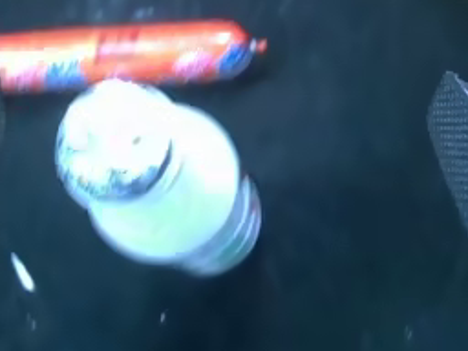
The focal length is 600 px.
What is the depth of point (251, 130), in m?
0.293
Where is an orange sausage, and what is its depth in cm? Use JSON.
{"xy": [178, 52], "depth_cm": 28.7}
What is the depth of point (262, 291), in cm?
26.9
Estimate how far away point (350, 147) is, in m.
0.279
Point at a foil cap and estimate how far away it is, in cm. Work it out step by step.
Position in the image: (112, 150)
Opposite edges: (111, 201), (115, 80)
Apparent size = sqrt((115 - 111)**2 + (201 - 80)**2) = 121 px
Real size ~ 3.2 cm
Depth = focal length * real size / apparent size = 600 * 3.2 / 121 = 15.9 cm
